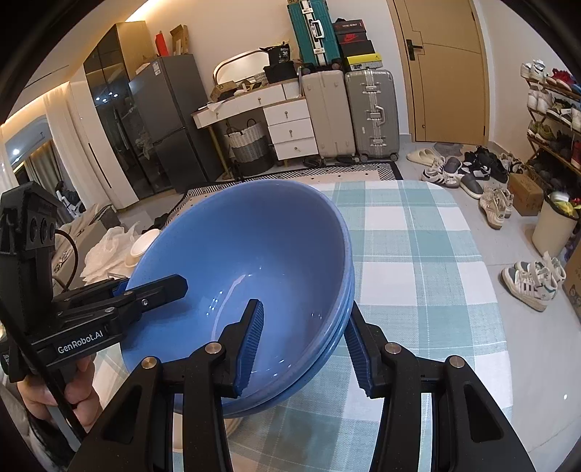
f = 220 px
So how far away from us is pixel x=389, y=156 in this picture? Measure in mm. 1881 millimetres
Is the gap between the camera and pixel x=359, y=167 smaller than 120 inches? yep
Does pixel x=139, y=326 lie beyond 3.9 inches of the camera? yep
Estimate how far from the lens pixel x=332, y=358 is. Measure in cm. 26.9 centimetres
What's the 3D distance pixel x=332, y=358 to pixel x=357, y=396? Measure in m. 0.064 metres
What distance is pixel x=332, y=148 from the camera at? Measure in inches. 77.4 inches
